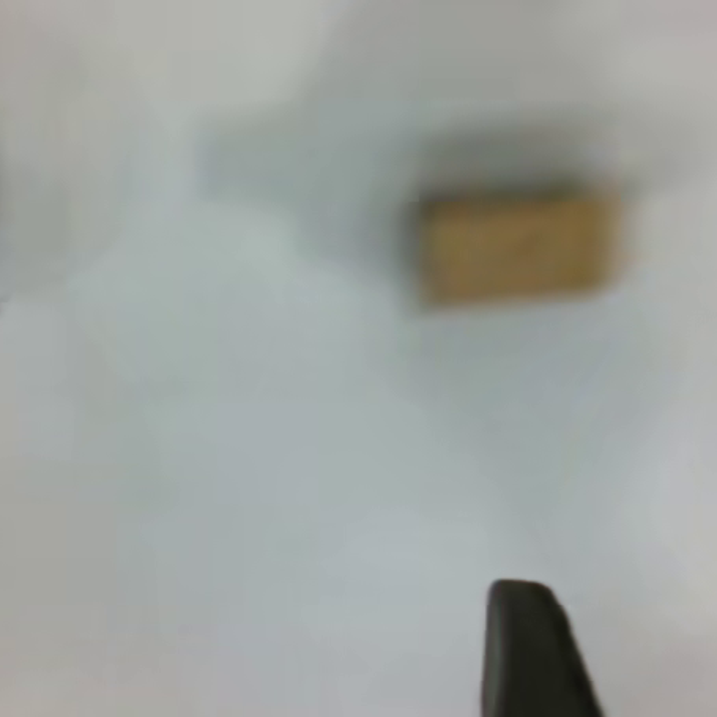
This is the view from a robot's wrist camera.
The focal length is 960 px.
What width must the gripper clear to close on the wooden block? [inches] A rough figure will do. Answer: 1
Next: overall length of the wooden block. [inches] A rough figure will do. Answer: 2
